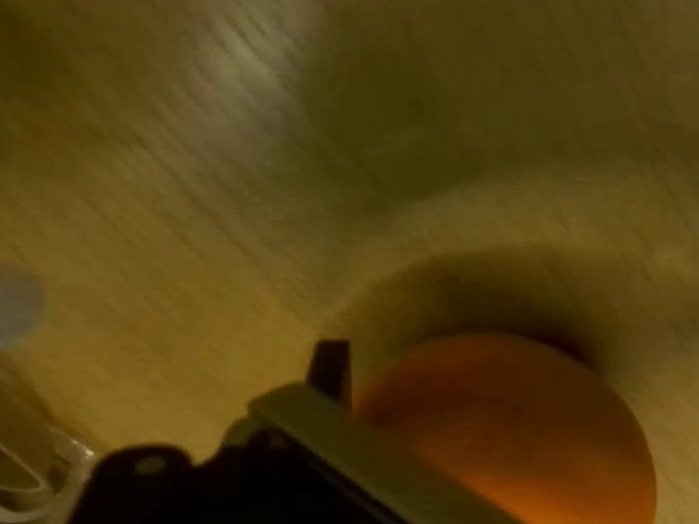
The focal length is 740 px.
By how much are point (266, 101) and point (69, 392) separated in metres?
0.113

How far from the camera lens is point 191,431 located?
22.1cm

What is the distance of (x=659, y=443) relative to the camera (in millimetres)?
198

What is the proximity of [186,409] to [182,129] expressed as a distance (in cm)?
9.0

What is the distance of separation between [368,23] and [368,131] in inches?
0.89

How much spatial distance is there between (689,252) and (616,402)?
0.123ft

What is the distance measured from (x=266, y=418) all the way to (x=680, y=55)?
10.0cm

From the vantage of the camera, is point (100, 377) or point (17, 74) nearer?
point (17, 74)

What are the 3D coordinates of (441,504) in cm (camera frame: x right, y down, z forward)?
(1.1, 2.9, 8.8)

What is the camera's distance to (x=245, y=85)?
152mm

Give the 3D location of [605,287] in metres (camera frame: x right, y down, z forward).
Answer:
(0.060, 0.006, 0.169)

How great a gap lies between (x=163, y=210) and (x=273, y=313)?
3.7cm

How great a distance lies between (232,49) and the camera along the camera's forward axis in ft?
0.485

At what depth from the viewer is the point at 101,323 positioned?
0.654ft

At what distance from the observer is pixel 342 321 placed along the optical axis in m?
0.188

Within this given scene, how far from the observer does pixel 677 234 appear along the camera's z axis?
0.158 m

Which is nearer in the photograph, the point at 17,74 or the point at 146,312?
the point at 17,74

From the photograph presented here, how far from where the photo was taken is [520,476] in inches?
5.64

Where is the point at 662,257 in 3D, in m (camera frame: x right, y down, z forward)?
(0.071, -0.001, 0.162)

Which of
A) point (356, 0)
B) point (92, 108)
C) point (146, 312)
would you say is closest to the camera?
point (356, 0)

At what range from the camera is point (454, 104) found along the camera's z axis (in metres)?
0.147

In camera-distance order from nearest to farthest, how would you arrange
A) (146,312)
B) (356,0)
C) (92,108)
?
(356,0) → (92,108) → (146,312)
